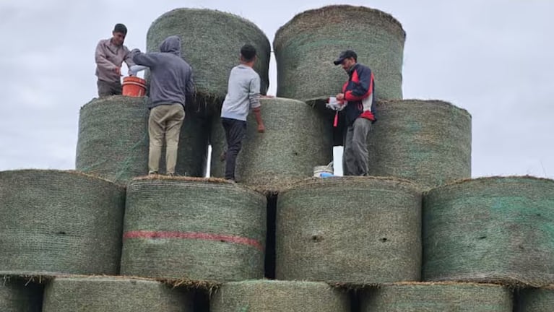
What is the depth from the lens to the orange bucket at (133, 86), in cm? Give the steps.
Edge pixels: (121, 86), (146, 86)
Actual span across the view ≈ 26.7 cm
Apparent span = 146 − 121 = 25 px
Focal length ≈ 750 px
Distance from the camera = focal length × actual span ÷ apparent span = 750 × 26.7 ÷ 25 = 801.0 cm
